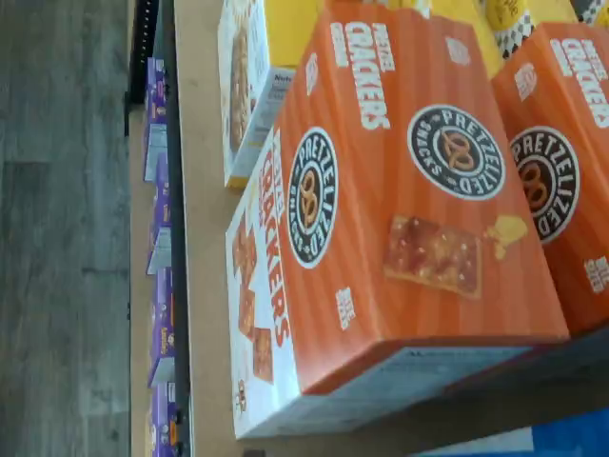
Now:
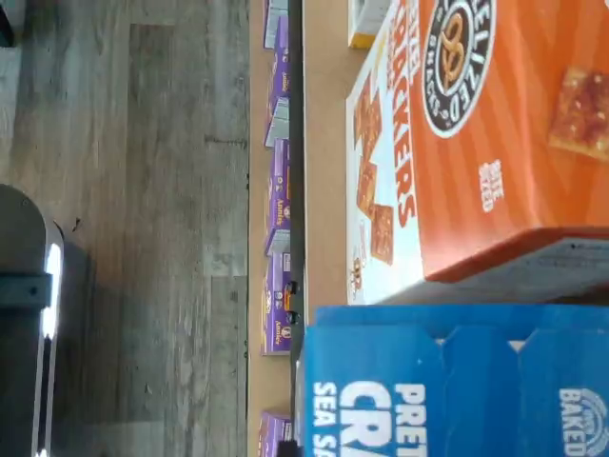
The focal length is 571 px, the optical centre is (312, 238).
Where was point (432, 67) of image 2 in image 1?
[294, 210]
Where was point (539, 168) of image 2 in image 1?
[377, 292]
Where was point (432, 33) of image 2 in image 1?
[292, 184]
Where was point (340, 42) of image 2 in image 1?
[217, 183]
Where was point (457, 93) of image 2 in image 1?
[314, 233]
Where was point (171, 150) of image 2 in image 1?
[45, 284]
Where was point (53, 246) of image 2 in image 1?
out of view
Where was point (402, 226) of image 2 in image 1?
[280, 345]
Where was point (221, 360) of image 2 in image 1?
out of view
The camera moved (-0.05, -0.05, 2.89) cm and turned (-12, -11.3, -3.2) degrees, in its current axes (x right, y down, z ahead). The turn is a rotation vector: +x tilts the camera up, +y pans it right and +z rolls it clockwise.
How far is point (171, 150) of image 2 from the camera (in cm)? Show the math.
Same point in image 1: (45, 284)
Lens distortion: small
Corrected for the turn = (45, 284) rotated by (12, 11.3, 3.2) degrees = (172, 153)
Disparity in y = 153 - 150 = 3 px, too small to triangulate
Estimated depth ≈ 109.3 cm
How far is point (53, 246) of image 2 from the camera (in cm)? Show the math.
Same point in image 1: out of view, so can't triangulate
Estimated depth ≈ 72.3 cm
